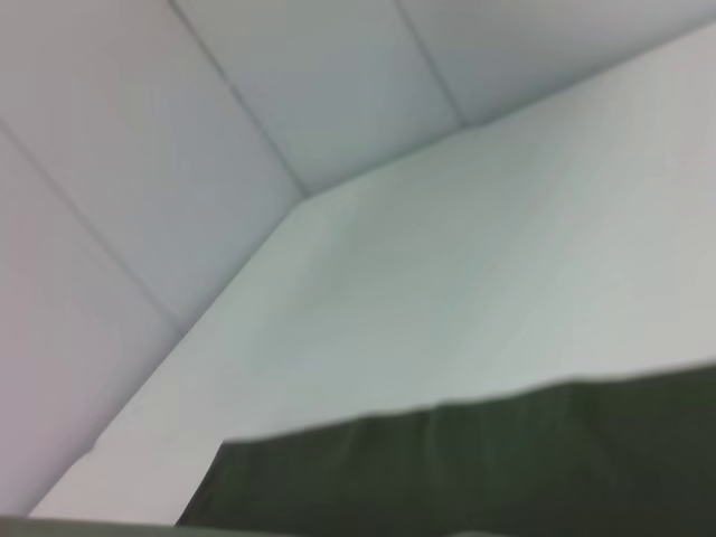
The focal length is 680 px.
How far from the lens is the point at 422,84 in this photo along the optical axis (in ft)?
3.437

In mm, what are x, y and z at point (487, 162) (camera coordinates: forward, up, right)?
(894, 142, 162)

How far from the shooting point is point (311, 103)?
3.848 feet

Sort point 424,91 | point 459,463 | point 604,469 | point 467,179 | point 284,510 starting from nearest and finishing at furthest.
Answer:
point 604,469 → point 459,463 → point 284,510 → point 467,179 → point 424,91

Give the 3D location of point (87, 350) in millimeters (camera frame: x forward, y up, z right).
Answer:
(978, -115, -396)

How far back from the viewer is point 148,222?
108.1 cm

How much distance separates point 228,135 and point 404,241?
1.706ft

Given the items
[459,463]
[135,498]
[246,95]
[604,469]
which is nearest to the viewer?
[604,469]

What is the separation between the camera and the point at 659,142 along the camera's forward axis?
0.661 meters

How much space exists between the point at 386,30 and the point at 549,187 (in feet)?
1.410

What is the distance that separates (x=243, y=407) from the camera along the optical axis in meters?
0.737

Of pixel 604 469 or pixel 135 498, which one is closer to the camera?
pixel 604 469

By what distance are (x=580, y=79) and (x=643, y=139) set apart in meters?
0.278

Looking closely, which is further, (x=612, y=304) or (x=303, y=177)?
(x=303, y=177)

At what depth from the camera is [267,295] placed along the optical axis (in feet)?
3.236

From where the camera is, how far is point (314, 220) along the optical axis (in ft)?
3.781

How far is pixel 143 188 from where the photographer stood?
3.560 feet

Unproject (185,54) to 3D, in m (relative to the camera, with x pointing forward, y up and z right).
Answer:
(1.182, 0.374, -0.310)

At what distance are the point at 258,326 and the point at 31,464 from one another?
1.136 ft

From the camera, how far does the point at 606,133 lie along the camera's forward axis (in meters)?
0.747

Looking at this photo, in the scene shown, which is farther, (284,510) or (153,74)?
(153,74)

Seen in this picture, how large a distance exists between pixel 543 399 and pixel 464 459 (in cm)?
6.7

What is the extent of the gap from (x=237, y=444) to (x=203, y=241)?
548mm
